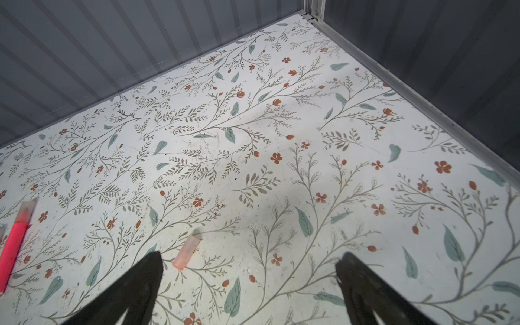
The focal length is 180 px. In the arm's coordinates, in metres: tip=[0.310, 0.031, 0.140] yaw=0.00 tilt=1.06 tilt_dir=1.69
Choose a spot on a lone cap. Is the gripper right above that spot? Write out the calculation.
Lone cap: pixel (187, 253)
Going straight down, the gripper lands at: (273, 274)
Offset right in the image ≈ -0.100 m
Offset up in the image ≈ 0.022 m
Image right, in the arm's axes = (cos(yaw), sin(yaw)) = (cos(0.00), sin(0.00)) = (1.000, 0.000)
Image up, in the arm's axes = (-sin(yaw), cos(yaw)) = (0.000, 1.000)
Move = offset right × image right + offset up × image up = -0.100 × (1.000, 0.000) + 0.022 × (0.000, 1.000) = (-0.100, 0.022) m
Target = tip + move = (0.310, 0.031) + (-0.100, 0.022) = (0.210, 0.053) m
Length of the move = √((-0.100)² + 0.022²) = 0.102 m
Lined up (within 0.02 m)? 0.102 ≥ 0.02, so no
